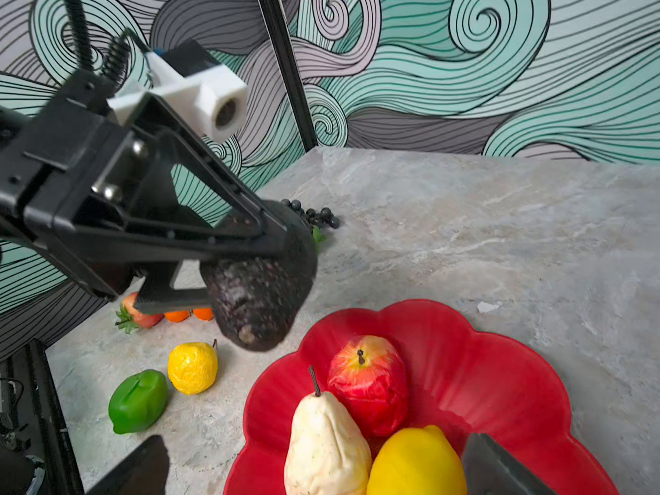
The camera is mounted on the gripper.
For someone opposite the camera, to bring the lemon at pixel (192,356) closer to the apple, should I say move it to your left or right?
left
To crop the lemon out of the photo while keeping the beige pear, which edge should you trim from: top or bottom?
top
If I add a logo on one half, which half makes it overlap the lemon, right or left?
left
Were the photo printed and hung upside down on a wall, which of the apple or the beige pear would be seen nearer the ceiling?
the beige pear
